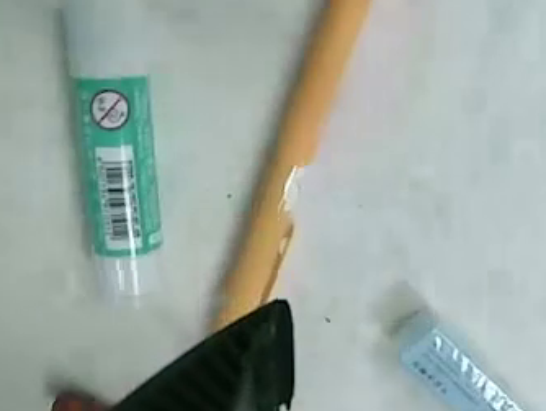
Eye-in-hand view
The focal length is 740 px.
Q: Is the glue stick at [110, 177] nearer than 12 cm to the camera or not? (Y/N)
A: N
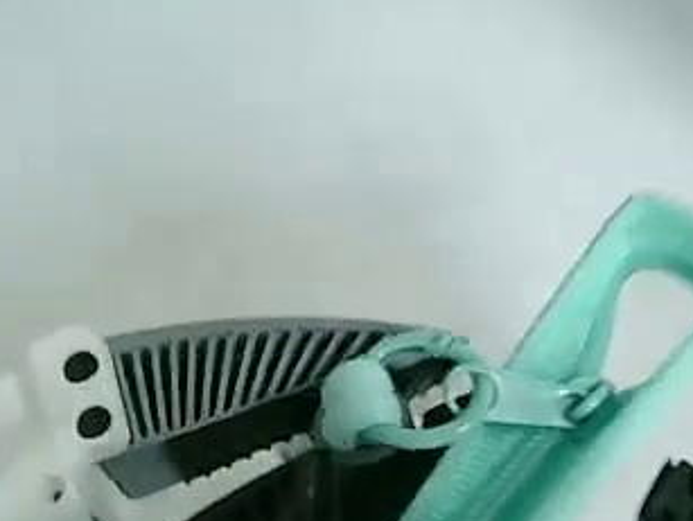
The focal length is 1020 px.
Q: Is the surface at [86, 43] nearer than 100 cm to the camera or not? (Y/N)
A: Y
